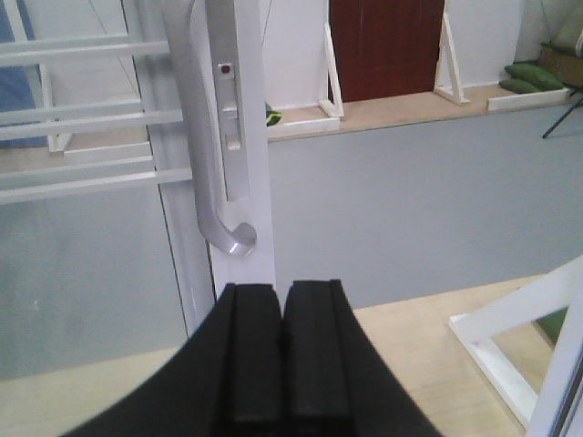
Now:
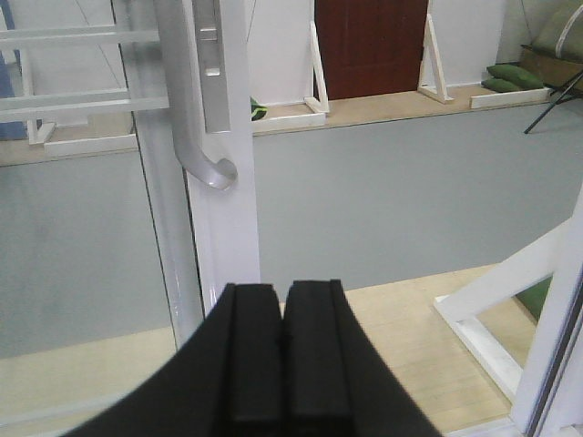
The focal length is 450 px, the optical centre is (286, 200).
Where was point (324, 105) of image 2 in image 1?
[339, 108]
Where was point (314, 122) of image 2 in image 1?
[329, 127]
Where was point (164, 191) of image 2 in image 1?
[185, 256]
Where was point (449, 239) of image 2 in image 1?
[465, 253]
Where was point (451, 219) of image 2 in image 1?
[467, 232]
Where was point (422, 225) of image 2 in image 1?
[437, 237]
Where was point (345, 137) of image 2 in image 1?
[360, 142]
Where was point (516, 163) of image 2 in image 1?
[533, 170]
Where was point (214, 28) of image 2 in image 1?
[235, 108]
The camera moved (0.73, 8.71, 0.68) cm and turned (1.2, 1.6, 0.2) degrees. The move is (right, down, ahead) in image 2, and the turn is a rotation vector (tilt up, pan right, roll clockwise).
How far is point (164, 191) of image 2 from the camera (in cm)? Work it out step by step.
Match in image 1: (185, 256)
Lens distortion: small
Without the rotation = (185, 256) rotated by (-1.2, -1.6, -0.2) degrees = (172, 266)
Parallax in y = 266 - 191 = 75 px
Pixels from centre = 266 - 200 = 66 px
Depth = (focal length * move down - pixels from centre * move ahead) / parallax = (450 * 8.71 - 66 * 0.68) / 75 = (3919.5 - 44.88) / 75 = 3874.62 / 75 = 51.7 cm
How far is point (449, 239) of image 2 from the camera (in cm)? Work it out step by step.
Match in image 1: (465, 253)
Lens distortion: small
Without the rotation = (465, 253) rotated by (-1.2, -1.6, -0.2) degrees = (451, 261)
Parallax in y = 261 - 239 = 22 px
Pixels from centre = 261 - 200 = 61 px
Depth = (focal length * move down - pixels from centre * move ahead) / parallax = (450 * 8.71 - 61 * 0.68) / 22 = (3919.5 - 41.48) / 22 = 3878.02 / 22 = 176.3 cm
